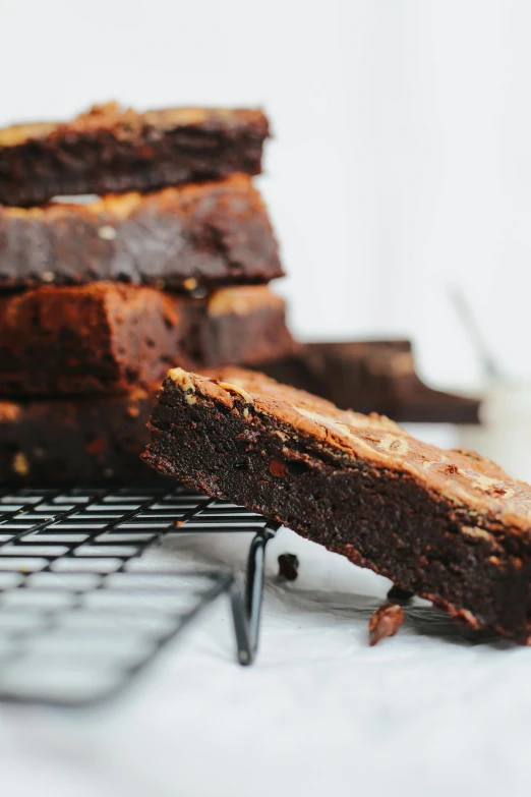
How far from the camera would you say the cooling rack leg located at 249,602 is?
8.7 inches
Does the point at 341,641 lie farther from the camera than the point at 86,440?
no
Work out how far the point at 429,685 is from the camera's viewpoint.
8.3 inches
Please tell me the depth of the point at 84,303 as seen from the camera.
11.6 inches
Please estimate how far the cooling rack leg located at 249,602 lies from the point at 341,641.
0.8 inches
